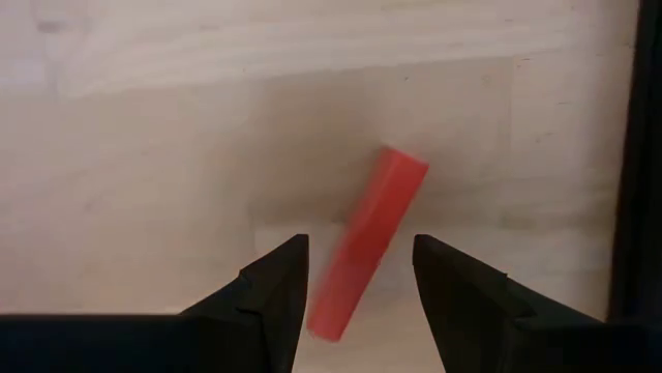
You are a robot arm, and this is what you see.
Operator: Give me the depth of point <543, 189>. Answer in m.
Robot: 0.132
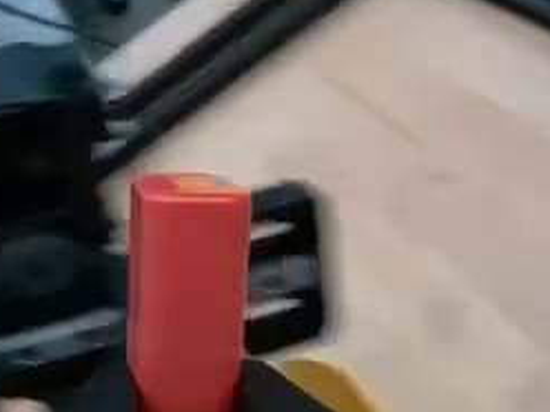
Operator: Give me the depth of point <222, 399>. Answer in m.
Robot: 0.092
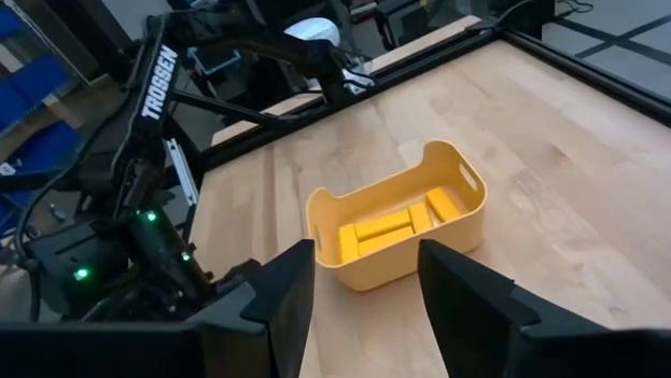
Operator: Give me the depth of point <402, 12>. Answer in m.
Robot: 2.201
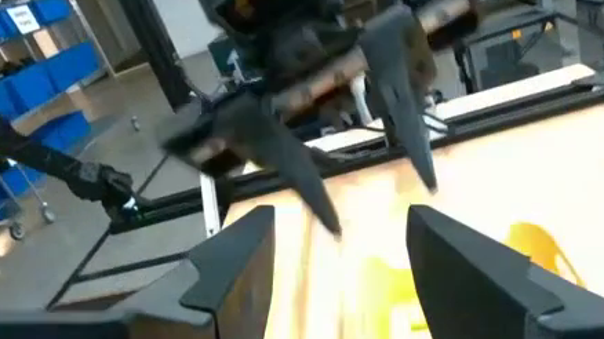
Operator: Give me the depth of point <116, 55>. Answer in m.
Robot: 4.863
